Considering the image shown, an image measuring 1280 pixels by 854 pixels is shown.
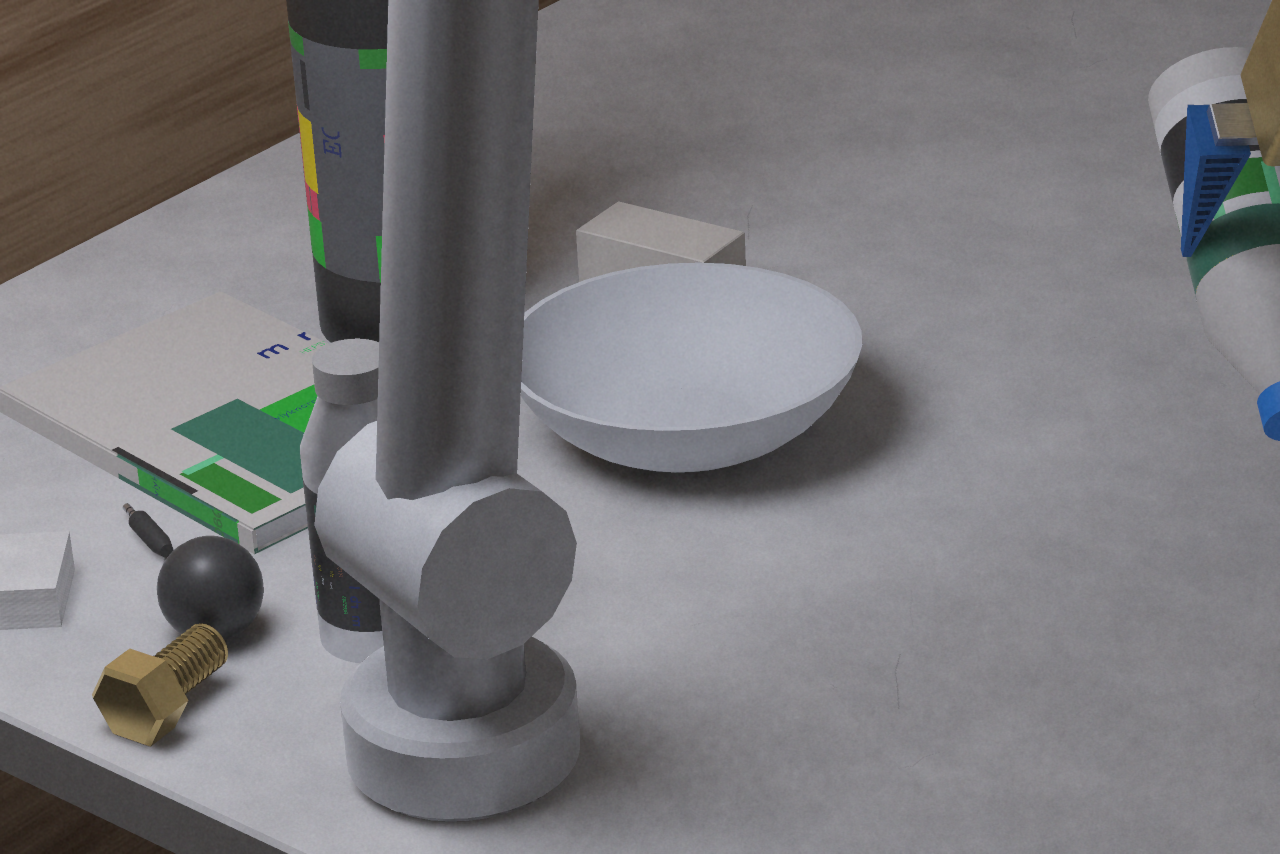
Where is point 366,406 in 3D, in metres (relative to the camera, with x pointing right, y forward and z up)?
(-0.105, 1.360, 0.008)

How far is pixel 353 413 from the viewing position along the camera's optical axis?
4.458 ft

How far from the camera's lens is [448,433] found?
4.094 ft

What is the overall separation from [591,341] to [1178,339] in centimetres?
26.8

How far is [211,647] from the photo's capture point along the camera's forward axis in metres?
1.381

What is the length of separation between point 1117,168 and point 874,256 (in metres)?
0.154

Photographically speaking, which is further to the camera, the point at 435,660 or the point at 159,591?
the point at 159,591

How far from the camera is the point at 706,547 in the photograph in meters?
1.470

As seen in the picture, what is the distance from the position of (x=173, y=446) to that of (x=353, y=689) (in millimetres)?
255

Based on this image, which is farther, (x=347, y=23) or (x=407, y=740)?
(x=347, y=23)

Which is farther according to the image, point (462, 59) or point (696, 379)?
point (696, 379)

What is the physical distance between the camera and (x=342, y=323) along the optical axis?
1633 millimetres

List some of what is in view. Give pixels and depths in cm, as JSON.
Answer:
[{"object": "ball", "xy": [210, 586], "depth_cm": 139.7}, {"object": "bolt", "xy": [157, 684], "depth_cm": 135.0}]

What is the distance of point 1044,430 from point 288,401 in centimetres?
33.5

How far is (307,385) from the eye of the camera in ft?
5.203

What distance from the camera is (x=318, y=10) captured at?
61.20 inches

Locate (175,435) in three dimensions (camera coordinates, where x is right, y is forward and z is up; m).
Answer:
(-0.204, 1.551, -0.004)

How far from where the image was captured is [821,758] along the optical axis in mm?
1331
